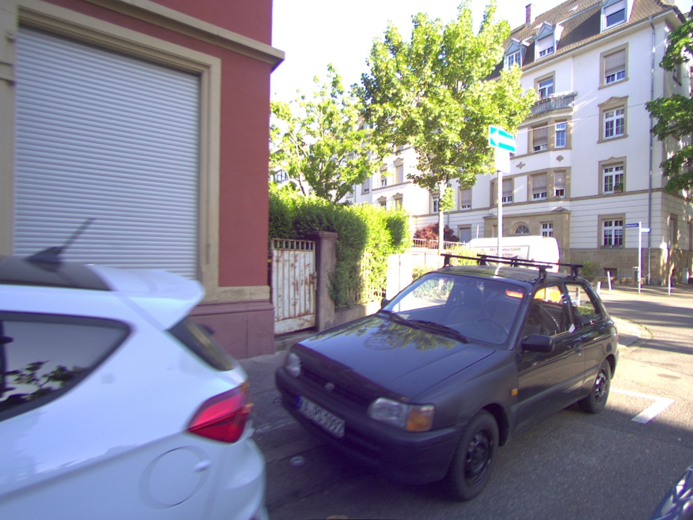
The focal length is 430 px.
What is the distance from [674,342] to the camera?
770 centimetres

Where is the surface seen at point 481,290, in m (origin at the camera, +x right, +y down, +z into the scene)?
(1.36, 0.30, 4.28)

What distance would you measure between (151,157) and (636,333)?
9270 mm

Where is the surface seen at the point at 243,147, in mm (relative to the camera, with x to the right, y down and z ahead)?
(-1356, -1413, 5660)

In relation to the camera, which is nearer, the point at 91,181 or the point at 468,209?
the point at 91,181

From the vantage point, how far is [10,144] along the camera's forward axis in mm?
4195

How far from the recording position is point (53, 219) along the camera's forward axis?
4.53 m

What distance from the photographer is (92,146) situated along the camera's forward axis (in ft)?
15.5

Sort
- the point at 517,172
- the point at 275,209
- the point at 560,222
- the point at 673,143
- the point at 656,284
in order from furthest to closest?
the point at 517,172 > the point at 560,222 > the point at 673,143 > the point at 656,284 > the point at 275,209

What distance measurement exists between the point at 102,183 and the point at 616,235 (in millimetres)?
27421

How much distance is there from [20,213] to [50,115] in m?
1.02

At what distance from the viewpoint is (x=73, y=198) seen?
4638 mm

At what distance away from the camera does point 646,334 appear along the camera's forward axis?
861cm

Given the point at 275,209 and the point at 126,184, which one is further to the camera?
the point at 275,209

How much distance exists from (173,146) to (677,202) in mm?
28077

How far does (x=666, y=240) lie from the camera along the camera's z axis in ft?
74.9

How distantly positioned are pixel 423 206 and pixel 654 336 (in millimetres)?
31814

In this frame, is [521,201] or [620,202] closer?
[620,202]

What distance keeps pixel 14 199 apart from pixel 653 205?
2741cm

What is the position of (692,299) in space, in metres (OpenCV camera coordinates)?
(12.25, 1.35, 14.96)

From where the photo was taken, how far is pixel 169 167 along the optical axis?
525cm

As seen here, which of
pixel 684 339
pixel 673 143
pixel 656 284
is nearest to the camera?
pixel 684 339

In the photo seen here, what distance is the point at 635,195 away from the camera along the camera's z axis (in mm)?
23840
